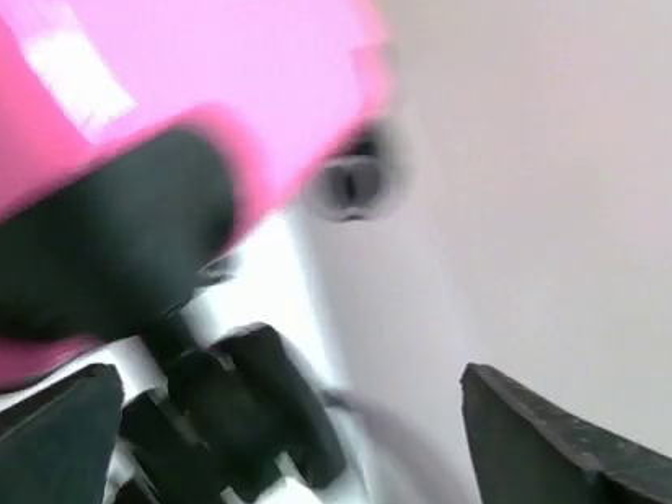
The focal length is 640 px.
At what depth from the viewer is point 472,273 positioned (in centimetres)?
75.6

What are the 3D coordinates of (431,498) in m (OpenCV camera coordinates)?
(0.116, 0.299, 0.754)

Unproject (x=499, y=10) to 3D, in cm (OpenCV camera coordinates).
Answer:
(18.9, -27.7, 76.6)

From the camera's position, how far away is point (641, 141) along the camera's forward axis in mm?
684

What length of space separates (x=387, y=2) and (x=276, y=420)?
0.73 metres

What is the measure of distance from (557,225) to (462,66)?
22.3 cm

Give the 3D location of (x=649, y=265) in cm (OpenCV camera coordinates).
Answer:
(32.4, 1.4, 66.8)

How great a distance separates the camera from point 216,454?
0.633ft

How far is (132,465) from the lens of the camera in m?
0.19

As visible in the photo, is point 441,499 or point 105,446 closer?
point 105,446

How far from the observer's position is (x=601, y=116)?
27.79 inches

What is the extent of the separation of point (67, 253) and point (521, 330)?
0.66 m

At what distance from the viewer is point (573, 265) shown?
70.7 cm

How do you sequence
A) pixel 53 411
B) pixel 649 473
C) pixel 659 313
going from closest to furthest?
pixel 649 473
pixel 53 411
pixel 659 313

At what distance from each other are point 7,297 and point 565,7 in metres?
0.74

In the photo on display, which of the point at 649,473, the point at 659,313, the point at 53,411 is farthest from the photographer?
the point at 659,313

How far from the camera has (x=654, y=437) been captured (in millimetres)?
647

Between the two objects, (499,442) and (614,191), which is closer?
(499,442)

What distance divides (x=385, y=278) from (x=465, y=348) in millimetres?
130

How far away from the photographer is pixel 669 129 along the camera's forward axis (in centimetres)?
67.1

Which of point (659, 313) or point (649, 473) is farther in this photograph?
point (659, 313)

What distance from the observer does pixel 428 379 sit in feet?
2.52

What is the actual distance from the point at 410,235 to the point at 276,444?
0.61m
